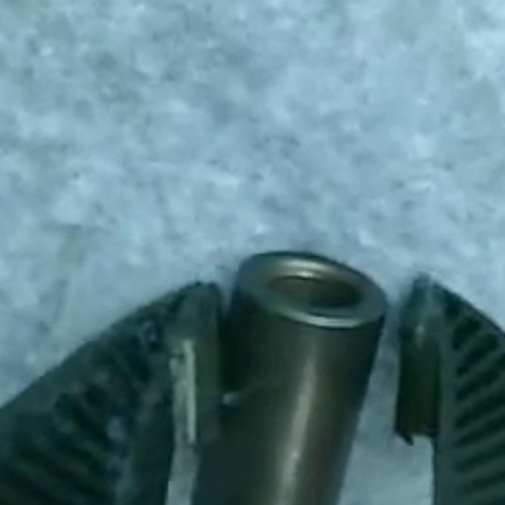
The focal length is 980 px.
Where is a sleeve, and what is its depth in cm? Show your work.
Location: (278, 447)
Endpoints: (222, 396), (358, 430)
Size in the image = √((358 − 222)² + (430 − 396)²) = 140 px
Physical size ≈ 1.6 cm
Distance = focal length × physical size / size in the image = 980 × 1.6 / 140 = 11.2 cm
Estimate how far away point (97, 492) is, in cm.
9.0
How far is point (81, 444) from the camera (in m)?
0.095
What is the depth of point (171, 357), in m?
0.105
